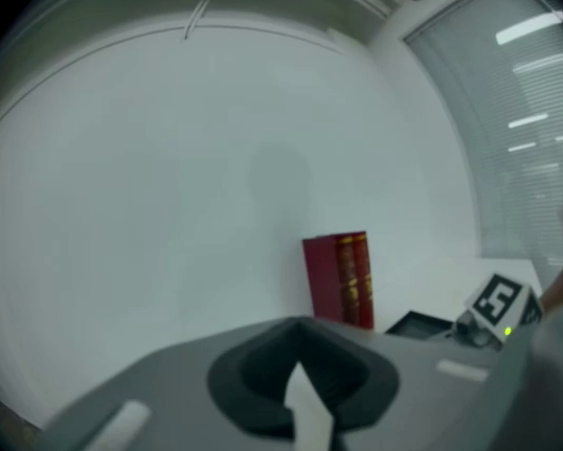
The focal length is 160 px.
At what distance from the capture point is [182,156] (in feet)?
1.292

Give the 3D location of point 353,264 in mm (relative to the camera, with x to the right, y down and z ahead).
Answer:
(156, 84, 316)

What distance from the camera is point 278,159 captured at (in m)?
0.478

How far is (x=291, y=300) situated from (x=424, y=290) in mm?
828

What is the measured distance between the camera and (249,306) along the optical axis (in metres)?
0.401

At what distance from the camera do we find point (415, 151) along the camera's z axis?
0.768m

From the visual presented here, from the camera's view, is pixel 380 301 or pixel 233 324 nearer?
pixel 233 324

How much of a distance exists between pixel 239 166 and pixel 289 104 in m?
0.328

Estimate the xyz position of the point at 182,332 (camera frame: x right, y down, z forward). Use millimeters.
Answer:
(-275, 280, 338)

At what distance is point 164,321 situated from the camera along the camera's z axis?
1.080 feet

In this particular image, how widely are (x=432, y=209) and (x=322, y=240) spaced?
952 millimetres

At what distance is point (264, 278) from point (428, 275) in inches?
37.88

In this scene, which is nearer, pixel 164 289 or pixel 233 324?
pixel 164 289

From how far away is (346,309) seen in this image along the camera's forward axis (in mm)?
302

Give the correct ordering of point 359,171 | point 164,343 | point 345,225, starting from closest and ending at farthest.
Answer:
1. point 164,343
2. point 345,225
3. point 359,171

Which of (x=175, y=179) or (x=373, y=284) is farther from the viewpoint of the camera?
(x=373, y=284)

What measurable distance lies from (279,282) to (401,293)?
0.616m

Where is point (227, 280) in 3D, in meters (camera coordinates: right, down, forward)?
(-0.144, 0.144, 0.394)

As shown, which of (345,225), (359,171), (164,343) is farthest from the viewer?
(359,171)

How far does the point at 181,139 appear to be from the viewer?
15.60 inches

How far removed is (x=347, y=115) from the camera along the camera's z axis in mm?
603

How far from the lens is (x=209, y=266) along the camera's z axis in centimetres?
38.6

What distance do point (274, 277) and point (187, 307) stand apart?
0.819 feet
